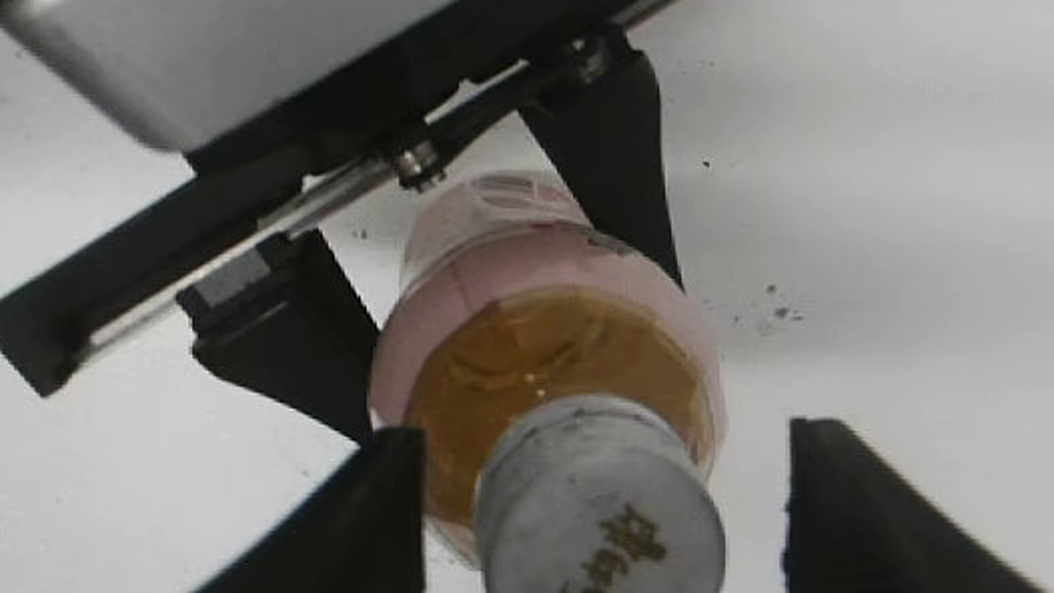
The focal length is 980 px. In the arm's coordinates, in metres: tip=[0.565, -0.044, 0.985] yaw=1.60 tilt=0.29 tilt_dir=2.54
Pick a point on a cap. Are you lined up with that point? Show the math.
Cap: pixel (602, 543)
Spot straight below the gripper: (612, 500)
Offset right in the picture ≈ -0.004 m
Offset up in the picture ≈ 0.001 m
Picture right, in the arm's axes = (cos(yaw), sin(yaw)) = (cos(1.60), sin(1.60)) = (-0.029, 1.000)
Picture up, in the arm's axes = (-sin(yaw), cos(yaw)) = (-1.000, -0.029)
Move = offset right × picture right + offset up × picture up = -0.004 × (-0.029, 1.000) + 0.001 × (-1.000, -0.029) = (-0.001, -0.004) m
Target = tip + move = (0.565, -0.044) + (-0.001, -0.004) = (0.564, -0.048) m
Distance to move = √((-0.001)² + (-0.004)²) = 0.004 m
Lined up (within 0.02 m)? 0.004 < 0.02, so yes
